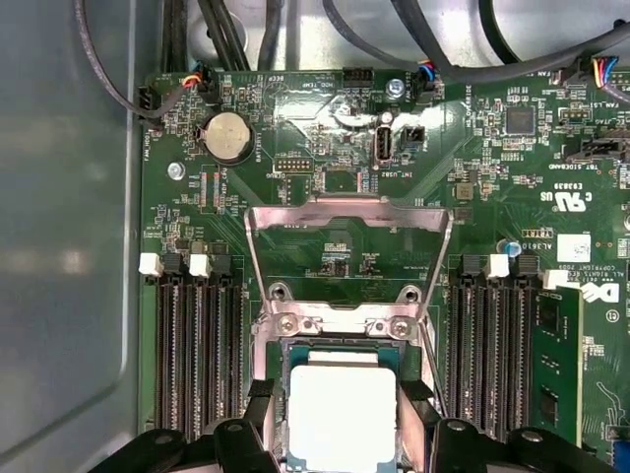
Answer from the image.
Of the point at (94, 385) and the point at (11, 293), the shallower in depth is the point at (11, 293).
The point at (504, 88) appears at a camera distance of 16.2cm.
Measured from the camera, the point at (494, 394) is 15.8cm away.
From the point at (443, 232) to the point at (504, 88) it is 6.6cm.
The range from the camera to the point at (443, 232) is 16.3cm.
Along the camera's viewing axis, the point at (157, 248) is 17.1cm out.
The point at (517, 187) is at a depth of 16.1cm.
